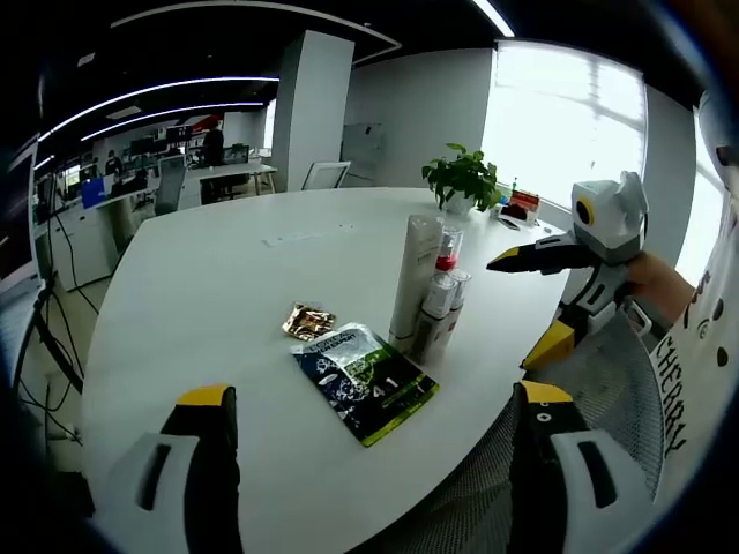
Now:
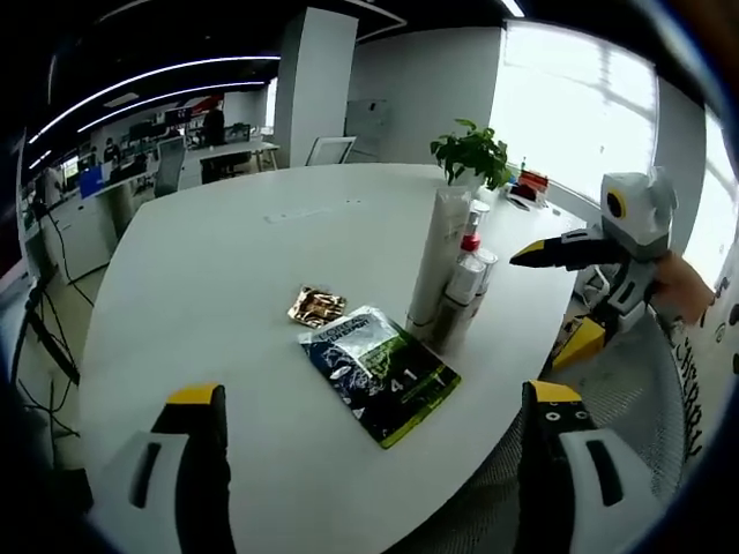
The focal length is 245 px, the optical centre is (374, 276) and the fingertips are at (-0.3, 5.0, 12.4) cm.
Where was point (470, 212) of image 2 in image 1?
[444, 236]
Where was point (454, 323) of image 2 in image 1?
[431, 336]
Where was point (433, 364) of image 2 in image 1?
[413, 373]
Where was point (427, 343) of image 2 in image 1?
[409, 355]
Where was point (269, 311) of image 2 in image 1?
[264, 326]
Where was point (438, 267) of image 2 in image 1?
[413, 286]
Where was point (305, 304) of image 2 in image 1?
[298, 319]
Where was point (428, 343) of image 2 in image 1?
[410, 355]
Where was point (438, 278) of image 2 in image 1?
[414, 296]
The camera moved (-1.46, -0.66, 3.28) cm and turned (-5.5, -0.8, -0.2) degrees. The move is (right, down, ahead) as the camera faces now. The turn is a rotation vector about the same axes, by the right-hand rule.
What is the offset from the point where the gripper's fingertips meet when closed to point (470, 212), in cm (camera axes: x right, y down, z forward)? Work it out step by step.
Match in image 1: (444, 236)
Lens distortion: too large to triangulate
Depth ≈ 23.5 cm
Right of the camera ≈ 10.0 cm
Down from the camera ≈ -6.6 cm
Offset = (right, down, depth) − fingertips = (10.0, -6.6, 23.5) − (-0.3, 5.0, 12.4) = (10.3, -11.6, 11.1) cm
If I closed now, would that point be between the fingertips? no
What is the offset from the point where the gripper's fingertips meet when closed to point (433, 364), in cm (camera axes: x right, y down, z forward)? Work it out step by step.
Match in image 1: (413, 373)
Lens distortion: too large to triangulate
Depth ≈ 26.2 cm
Right of the camera ≈ 6.7 cm
Down from the camera ≈ 10.1 cm
Offset = (right, down, depth) − fingertips = (6.7, 10.1, 26.2) − (-0.3, 5.0, 12.4) = (7.0, 5.1, 13.8) cm
If I closed now, would that point be between the fingertips? no
